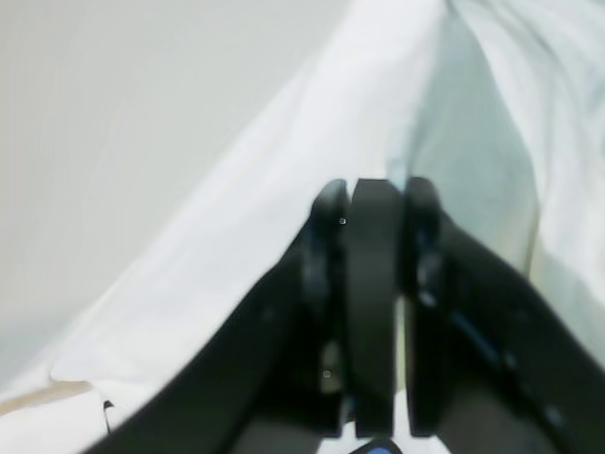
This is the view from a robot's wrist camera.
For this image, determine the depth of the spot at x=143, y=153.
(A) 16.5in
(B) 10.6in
B

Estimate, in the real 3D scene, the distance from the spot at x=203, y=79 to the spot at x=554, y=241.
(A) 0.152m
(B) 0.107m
A

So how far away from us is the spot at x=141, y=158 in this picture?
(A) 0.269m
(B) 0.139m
A

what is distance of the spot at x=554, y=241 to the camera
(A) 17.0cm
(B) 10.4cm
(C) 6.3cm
A

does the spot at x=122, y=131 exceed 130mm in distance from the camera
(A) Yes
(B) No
A

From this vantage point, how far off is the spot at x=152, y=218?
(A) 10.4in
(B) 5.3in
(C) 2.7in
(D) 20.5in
A

